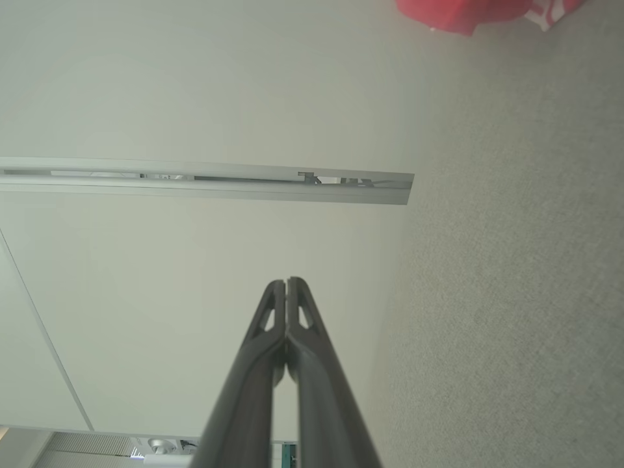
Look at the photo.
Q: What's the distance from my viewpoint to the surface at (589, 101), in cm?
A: About 16.5cm from the camera.
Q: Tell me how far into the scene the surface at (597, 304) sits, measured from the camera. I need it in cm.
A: It's 15.0cm away.
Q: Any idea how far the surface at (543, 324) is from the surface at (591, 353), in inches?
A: My estimate is 1.1in.
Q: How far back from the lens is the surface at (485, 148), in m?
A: I'd estimate 0.251m.
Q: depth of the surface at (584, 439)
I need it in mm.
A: About 147mm from the camera.
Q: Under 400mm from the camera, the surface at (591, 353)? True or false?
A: true
